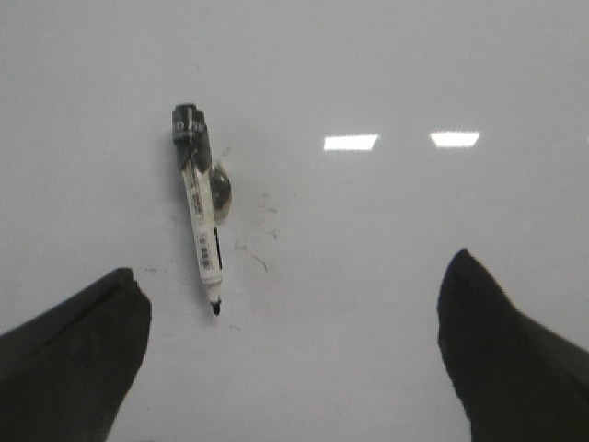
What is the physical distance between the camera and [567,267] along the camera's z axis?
1.027ft

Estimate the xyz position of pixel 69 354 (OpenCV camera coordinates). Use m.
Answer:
(-0.038, 0.026, 0.076)

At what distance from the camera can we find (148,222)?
30.8 centimetres

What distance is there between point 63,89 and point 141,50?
0.188ft

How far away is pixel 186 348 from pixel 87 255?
9.3 centimetres

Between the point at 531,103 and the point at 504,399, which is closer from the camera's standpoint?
the point at 504,399

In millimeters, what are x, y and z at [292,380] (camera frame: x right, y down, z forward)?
(-2, 127, 319)

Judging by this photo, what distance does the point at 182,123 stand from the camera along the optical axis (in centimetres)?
27.4

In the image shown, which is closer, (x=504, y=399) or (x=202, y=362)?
(x=504, y=399)

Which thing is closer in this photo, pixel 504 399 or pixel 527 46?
pixel 504 399

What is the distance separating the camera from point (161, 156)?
304 millimetres

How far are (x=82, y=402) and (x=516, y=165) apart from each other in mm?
300

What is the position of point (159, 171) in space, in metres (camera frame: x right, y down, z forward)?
(-0.091, -0.019, 0.305)

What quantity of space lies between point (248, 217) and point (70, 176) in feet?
0.399

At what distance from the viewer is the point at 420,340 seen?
1.041 ft

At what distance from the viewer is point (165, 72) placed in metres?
0.301

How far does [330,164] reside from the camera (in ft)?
1.004

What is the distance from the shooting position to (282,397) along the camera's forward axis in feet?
1.050

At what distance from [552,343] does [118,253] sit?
0.937 feet

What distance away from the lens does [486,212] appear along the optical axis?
30.9cm

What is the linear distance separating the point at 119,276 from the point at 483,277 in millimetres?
76
